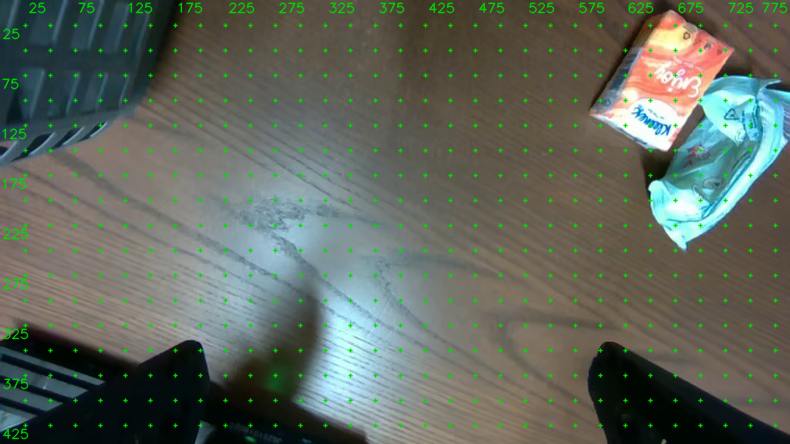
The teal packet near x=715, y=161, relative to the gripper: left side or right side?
right
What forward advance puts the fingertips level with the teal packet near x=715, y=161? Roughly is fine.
8 inches
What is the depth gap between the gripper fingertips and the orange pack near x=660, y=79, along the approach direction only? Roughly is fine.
8 inches
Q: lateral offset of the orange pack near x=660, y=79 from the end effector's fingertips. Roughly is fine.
right: 7 inches
